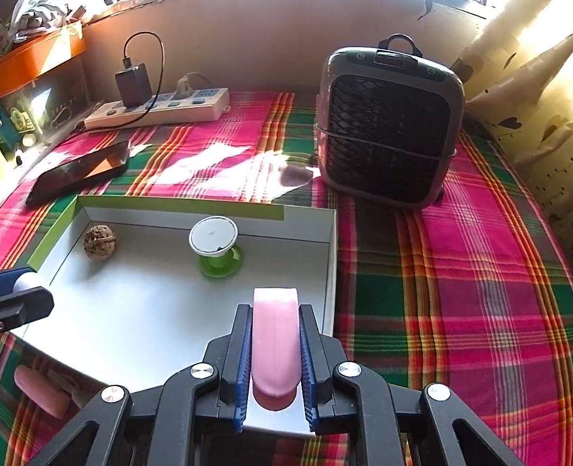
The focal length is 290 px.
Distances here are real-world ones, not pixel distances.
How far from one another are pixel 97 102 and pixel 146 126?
11.88 inches

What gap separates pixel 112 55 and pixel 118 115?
0.23 meters

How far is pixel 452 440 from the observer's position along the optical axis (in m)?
0.05

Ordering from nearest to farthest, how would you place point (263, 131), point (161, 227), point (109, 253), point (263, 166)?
1. point (109, 253)
2. point (161, 227)
3. point (263, 166)
4. point (263, 131)

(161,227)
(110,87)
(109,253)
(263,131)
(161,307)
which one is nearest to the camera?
(161,307)

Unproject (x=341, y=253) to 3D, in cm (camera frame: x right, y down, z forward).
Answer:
(4.3, 1.6, 22.4)

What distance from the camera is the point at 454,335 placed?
0.569ft

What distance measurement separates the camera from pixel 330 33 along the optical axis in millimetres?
403

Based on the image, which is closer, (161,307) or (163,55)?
(161,307)

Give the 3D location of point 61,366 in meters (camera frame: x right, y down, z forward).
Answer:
(-0.154, 0.091, 0.141)

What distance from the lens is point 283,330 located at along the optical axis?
102mm

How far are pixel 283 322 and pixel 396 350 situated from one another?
0.11 meters

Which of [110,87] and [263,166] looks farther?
[110,87]

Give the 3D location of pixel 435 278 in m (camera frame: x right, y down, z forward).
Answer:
(0.118, 0.034, 0.207)

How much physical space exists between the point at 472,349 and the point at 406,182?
0.14m

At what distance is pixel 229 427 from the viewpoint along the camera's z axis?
0.203ft

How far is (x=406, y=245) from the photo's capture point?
229mm

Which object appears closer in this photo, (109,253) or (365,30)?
(109,253)

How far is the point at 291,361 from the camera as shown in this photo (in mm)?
95

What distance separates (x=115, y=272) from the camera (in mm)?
210

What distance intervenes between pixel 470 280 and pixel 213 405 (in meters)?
0.22

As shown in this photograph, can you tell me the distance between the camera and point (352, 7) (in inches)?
14.19

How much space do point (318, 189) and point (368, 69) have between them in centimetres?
12.4
